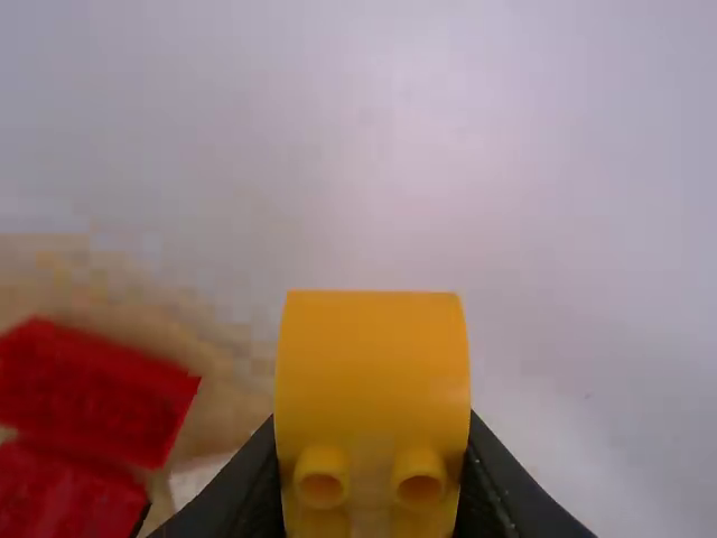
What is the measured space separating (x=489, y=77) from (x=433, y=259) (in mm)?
74

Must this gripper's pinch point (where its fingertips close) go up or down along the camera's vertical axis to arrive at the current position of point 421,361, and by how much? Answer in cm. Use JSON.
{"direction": "up", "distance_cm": 2.0}

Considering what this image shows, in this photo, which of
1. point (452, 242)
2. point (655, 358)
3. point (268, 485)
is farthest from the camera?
point (655, 358)

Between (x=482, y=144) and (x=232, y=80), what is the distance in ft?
0.318

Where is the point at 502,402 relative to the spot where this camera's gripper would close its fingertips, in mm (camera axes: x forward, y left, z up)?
(111, -63, -27)

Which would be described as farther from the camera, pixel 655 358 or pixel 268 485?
pixel 655 358

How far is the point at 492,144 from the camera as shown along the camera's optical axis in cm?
17.4

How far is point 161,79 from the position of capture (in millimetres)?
151

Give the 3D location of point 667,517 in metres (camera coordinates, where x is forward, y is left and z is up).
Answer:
(0.242, -0.167, -0.136)

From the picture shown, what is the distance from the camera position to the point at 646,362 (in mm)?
213

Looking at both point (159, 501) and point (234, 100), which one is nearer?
point (234, 100)

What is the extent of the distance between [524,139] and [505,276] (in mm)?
57

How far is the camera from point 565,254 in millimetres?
191

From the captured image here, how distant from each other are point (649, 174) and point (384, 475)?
0.180 m

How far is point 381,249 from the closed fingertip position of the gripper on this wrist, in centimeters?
9.4

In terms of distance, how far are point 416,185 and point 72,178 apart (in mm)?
126

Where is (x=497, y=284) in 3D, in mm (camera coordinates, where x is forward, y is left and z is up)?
(190, -56, -5)

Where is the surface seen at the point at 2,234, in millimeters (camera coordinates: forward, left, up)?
(155, 130, 14)

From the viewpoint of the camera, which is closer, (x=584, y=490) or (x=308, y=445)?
(x=308, y=445)

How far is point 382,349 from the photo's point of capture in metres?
0.074

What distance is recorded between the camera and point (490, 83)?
0.550 ft

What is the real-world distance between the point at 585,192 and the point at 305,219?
118mm

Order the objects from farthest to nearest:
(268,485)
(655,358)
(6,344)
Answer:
1. (655,358)
2. (6,344)
3. (268,485)

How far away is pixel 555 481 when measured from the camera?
223 mm

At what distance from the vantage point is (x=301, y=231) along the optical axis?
171 mm

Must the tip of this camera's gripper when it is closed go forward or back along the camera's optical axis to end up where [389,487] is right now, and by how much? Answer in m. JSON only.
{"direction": "back", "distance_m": 0.019}

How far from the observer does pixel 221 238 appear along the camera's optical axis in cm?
16.7
